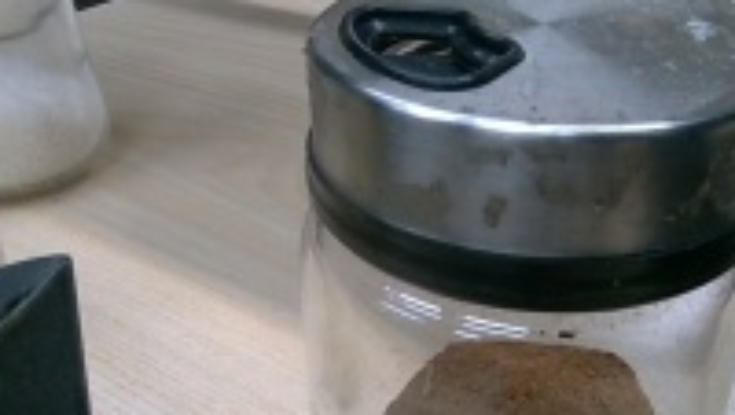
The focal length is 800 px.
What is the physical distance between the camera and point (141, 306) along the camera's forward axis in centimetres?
22.8

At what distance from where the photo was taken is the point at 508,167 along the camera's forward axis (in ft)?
0.242

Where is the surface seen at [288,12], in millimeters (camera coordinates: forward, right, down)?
(464, -45, -112)

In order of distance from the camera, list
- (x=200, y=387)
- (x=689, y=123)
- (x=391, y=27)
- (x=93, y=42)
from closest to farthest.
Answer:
(x=689, y=123) < (x=391, y=27) < (x=200, y=387) < (x=93, y=42)

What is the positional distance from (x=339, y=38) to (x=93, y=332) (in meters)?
0.153

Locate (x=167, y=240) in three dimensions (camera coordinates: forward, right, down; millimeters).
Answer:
(257, -64, 11)

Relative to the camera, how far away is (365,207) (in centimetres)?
8.5

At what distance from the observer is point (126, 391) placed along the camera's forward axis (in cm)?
19.7

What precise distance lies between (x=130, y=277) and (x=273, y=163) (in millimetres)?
81

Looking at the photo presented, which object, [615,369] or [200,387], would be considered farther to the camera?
[200,387]

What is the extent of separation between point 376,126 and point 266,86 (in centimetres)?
29.4

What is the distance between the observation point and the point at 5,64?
258 millimetres

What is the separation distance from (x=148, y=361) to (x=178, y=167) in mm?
111

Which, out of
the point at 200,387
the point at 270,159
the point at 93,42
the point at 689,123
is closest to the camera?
the point at 689,123

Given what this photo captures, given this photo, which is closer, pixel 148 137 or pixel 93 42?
pixel 148 137

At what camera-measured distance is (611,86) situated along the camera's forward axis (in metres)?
0.080

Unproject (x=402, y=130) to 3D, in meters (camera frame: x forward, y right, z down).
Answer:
(0.078, 0.003, -0.007)

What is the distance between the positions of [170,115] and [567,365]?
0.929 ft

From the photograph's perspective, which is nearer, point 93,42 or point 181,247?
point 181,247

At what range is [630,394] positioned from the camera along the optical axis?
0.088 meters

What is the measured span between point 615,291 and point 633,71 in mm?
23

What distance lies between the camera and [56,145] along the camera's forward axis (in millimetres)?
279

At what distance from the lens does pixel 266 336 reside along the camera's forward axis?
214 mm
